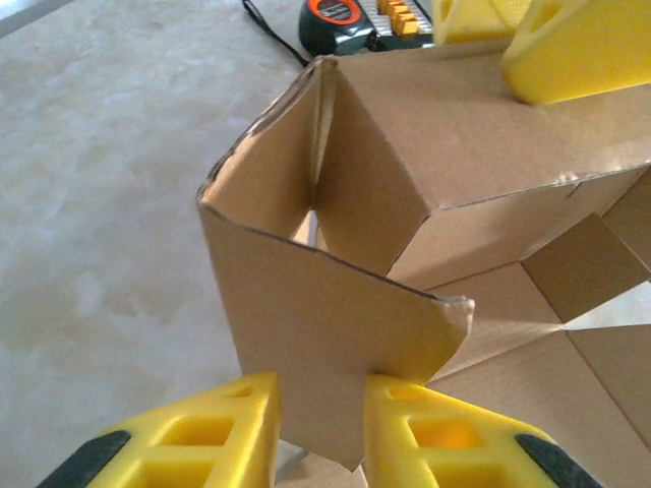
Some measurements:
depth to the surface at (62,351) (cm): 19.7
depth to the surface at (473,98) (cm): 9.4
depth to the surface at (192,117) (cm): 29.7
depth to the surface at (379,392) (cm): 8.0
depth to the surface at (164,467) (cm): 5.9
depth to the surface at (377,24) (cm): 36.4
